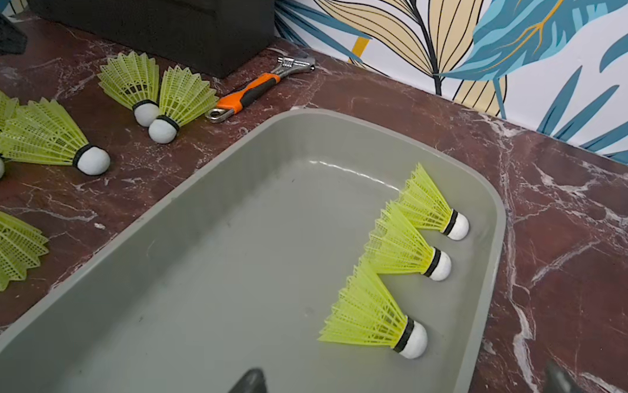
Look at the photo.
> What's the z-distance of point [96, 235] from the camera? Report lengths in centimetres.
About 41.0 centimetres from the camera.
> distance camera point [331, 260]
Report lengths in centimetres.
Its depth is about 38.0 centimetres.
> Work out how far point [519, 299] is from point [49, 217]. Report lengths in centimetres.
approx 43.8 centimetres
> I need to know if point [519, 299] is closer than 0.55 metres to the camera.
Yep
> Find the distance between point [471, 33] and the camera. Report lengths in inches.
It's about 21.1 inches away.
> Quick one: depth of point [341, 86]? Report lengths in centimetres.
I'd say 59.1 centimetres.
